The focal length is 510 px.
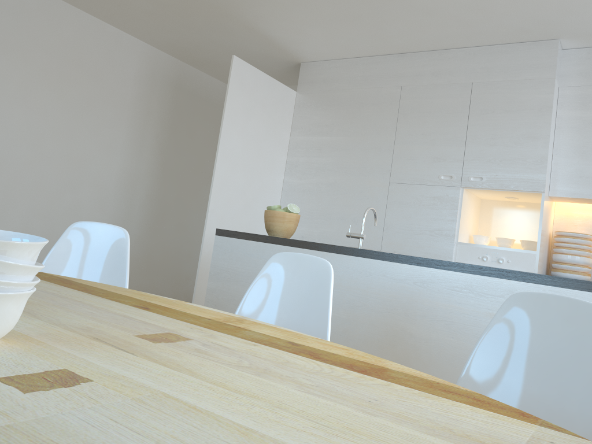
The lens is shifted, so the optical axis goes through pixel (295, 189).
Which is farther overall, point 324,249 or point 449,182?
point 449,182

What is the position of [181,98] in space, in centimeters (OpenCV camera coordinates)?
(-125, -100, 561)

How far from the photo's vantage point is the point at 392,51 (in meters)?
4.47

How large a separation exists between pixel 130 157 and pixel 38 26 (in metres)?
1.42

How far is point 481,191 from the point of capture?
4039 mm

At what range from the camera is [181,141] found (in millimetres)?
5644

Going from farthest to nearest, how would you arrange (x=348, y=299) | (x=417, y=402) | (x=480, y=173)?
1. (x=480, y=173)
2. (x=348, y=299)
3. (x=417, y=402)

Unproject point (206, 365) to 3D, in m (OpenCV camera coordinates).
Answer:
(-0.14, 0.27, 0.79)

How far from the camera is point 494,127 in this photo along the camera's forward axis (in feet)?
13.0

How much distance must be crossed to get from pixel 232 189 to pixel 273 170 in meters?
0.59

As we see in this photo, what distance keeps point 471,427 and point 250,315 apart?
117cm

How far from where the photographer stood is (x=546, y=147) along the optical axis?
3720 mm

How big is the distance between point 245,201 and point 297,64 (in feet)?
5.18

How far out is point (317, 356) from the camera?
38.2 inches

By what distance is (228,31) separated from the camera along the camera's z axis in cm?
456

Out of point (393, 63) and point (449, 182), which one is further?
point (393, 63)

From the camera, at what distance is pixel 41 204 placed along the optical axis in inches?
172

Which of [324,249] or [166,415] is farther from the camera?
[324,249]

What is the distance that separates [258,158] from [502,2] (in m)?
2.31

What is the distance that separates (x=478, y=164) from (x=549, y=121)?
0.57 m

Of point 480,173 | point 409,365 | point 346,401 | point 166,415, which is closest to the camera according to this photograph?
point 166,415

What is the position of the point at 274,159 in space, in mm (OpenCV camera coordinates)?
(-199, -282, 4824)

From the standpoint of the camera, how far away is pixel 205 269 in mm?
4137
